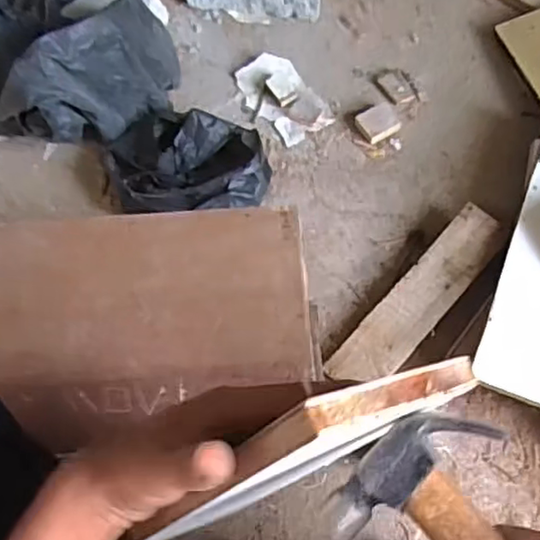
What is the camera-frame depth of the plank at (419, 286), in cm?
76.4
